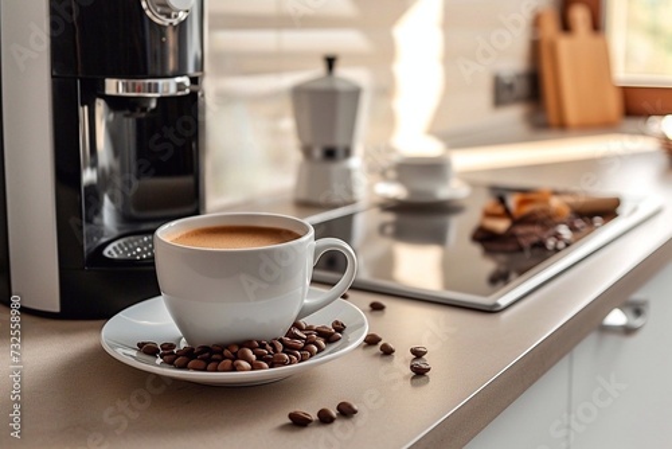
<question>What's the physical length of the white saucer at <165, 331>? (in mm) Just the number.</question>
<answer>180</answer>
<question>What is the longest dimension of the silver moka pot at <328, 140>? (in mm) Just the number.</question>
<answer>152</answer>
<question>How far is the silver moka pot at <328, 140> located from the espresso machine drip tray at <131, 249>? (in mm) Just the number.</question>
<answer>445</answer>
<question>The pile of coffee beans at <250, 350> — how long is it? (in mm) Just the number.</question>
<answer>131</answer>
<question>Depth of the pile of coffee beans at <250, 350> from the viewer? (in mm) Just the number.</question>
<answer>968</answer>
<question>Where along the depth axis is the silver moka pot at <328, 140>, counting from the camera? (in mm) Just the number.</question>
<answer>1514</answer>
